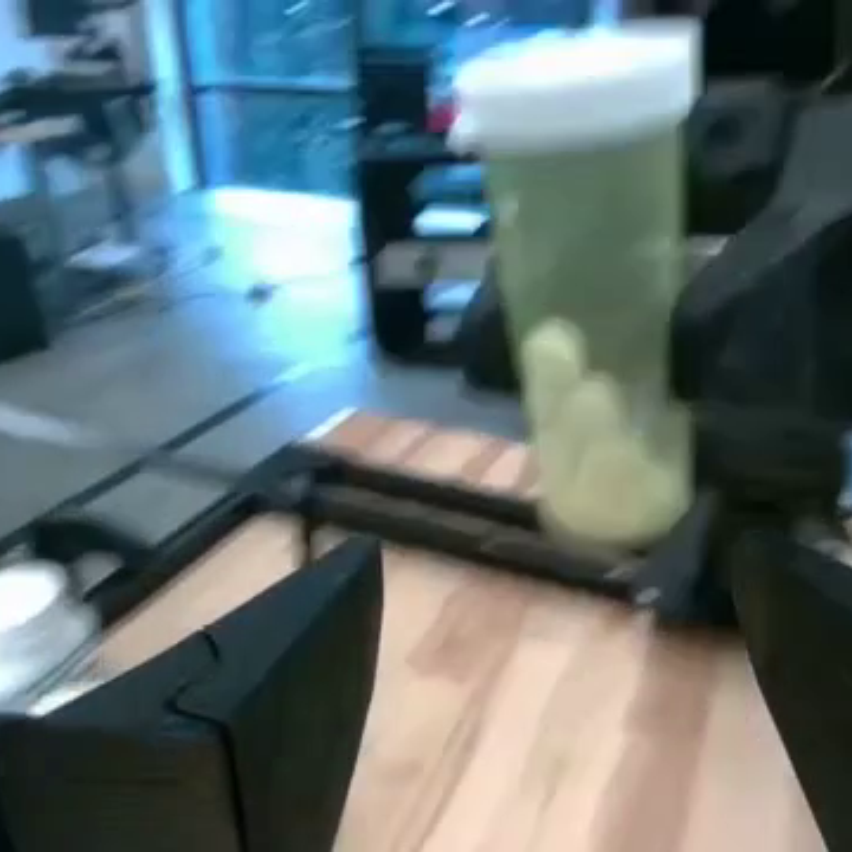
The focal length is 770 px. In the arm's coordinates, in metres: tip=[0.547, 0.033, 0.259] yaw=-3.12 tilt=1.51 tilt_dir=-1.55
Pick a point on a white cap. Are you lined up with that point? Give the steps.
White cap: at (592, 86)
Going straight down, the gripper lands at: (559, 567)
Error right in the picture ≈ -0.002 m
Error up in the picture ≈ -0.009 m, ignoring height (the point only appears above the landing spot because of the viewpoint)
Picture right, in the arm's axes = (cos(yaw), sin(yaw)) = (cos(-3.12), sin(-3.12)) = (-1.000, -0.022)
Picture up, in the arm's axes = (-sin(yaw), cos(yaw)) = (0.022, -1.000)
Move = error right * picture right + error up * picture up = -0.002 * (-1.000, -0.022) + (-0.009) * (0.022, -1.000) = (0.002, 0.009) m
Target = tip + move = (0.547, 0.033) + (0.002, 0.009) = (0.549, 0.042) m
Distance to move = sqrt(0.002^2 + 0.009^2) = 0.009 m
Lined up (within 0.02 m)? 0.009 < 0.02, so yes
